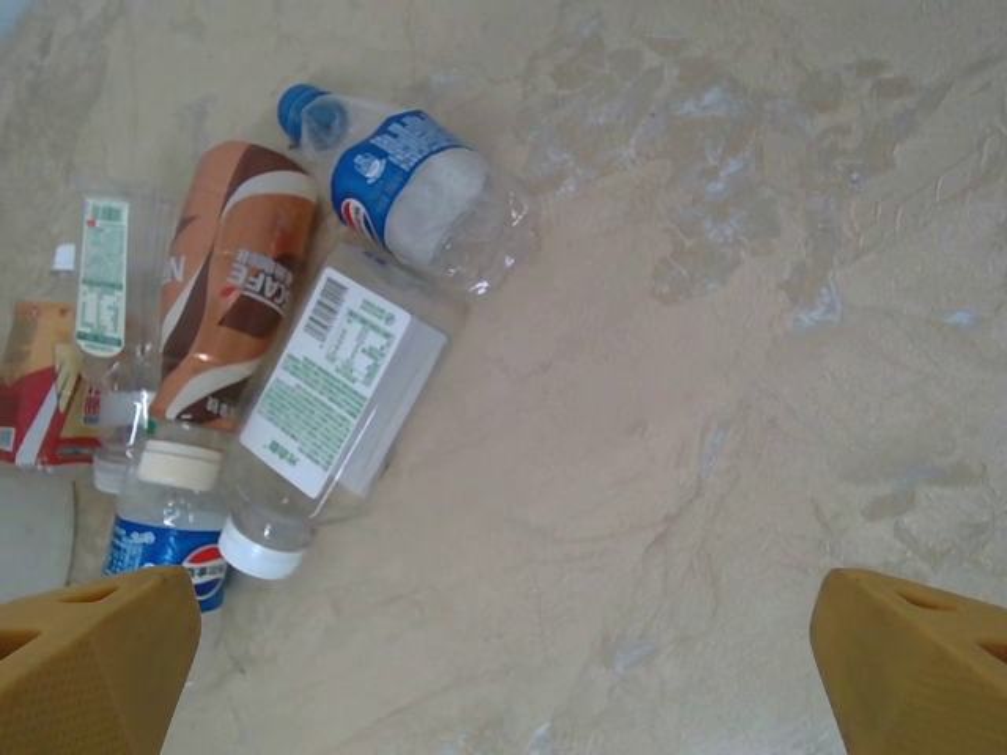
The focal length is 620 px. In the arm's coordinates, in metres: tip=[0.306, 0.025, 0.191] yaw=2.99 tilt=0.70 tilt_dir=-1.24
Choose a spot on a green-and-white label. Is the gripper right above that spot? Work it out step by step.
Green-and-white label: pixel (106, 216)
Spot straight below the gripper: (662, 509)
Gap right in the image ≈ -0.250 m
Gap up in the image ≈ 0.138 m
Image right, in the arm's axes = (cos(yaw), sin(yaw)) = (cos(2.99), sin(2.99)) = (-0.989, 0.151)
Image up, in the arm's axes = (-sin(yaw), cos(yaw)) = (-0.151, -0.989)
Move = gap right × image right + gap up × image up = -0.250 × (-0.989, 0.151) + 0.138 × (-0.151, -0.989) = (0.226, -0.174) m
Target = tip + move = (0.306, 0.025) + (0.226, -0.174) = (0.532, -0.149) m
Distance to move = √(0.226² + (-0.174)²) = 0.285 m
Lined up (within 0.02 m)? 0.285 ≥ 0.02, so no
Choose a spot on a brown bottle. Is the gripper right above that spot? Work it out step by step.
Brown bottle: pixel (239, 244)
Spot straight below the gripper: (662, 509)
Gap right in the image ≈ -0.174 m
Gap up in the image ≈ 0.117 m
Image right, in the arm's axes = (cos(yaw), sin(yaw)) = (cos(2.99), sin(2.99)) = (-0.989, 0.151)
Image up, in the arm's axes = (-sin(yaw), cos(yaw)) = (-0.151, -0.989)
Move = gap right × image right + gap up × image up = -0.174 × (-0.989, 0.151) + 0.117 × (-0.151, -0.989) = (0.154, -0.142) m
Target = tip + move = (0.306, 0.025) + (0.154, -0.142) = (0.460, -0.117) m
Distance to move = √(0.154² + (-0.142)²) = 0.209 m
Lined up (within 0.02 m)? 0.209 ≥ 0.02, so no
